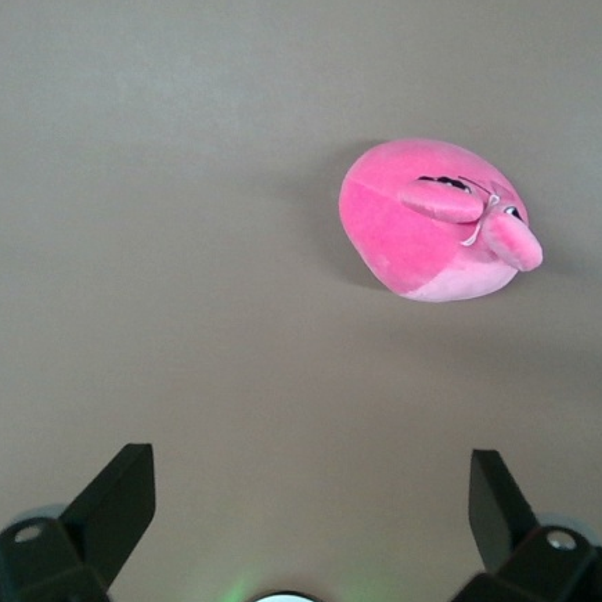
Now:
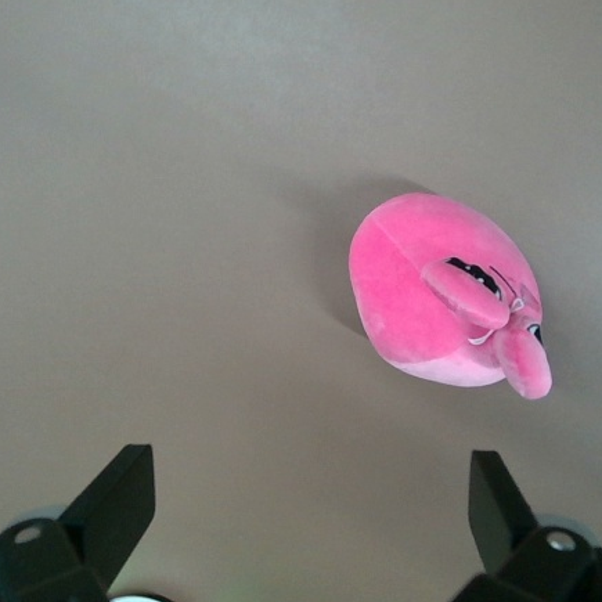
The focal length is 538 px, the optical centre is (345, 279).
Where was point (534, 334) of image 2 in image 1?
[512, 214]
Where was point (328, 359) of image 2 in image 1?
[358, 321]
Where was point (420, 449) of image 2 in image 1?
[468, 374]
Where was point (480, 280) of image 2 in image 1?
[448, 183]
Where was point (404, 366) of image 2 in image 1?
[419, 292]
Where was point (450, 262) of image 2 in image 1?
[418, 179]
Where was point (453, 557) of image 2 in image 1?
[535, 464]
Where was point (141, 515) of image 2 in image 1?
on the gripper
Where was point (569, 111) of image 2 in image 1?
[485, 28]
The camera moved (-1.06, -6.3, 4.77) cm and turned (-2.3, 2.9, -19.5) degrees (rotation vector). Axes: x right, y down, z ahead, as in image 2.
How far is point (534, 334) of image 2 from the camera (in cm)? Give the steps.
Same point in image 1: (512, 214)
Lens distortion: small
With the camera's turn undone = (512, 214) rotated by (2.3, -2.9, 19.5) degrees = (499, 248)
Shift in y = 248 − 334 = -86 px
Pixels from centre = 248 − 279 = -31 px
Depth = (focal length × move down − pixels from centre × move ahead) ÷ shift = (538 × (-6.3) − (-31) × 4.77) ÷ (-86) = (-3389.4 − (-147.87)) ÷ (-86) = -3241.53 ÷ (-86) = 37.7 cm
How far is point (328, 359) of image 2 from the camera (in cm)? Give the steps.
Same point in image 1: (358, 321)
Lens distortion: small
With the camera's turn undone = (358, 321) rotated by (2.3, -2.9, 19.5) degrees = (320, 297)
Shift in y = 297 − 359 = -62 px
Pixels from centre = 297 − 279 = 18 px
Depth = (focal length × move down − pixels from centre × move ahead) ÷ shift = (538 × (-6.3) − 18 × 4.77) ÷ (-62) = (-3389.4 − 85.86) ÷ (-62) = -3475.26 ÷ (-62) = 56.1 cm
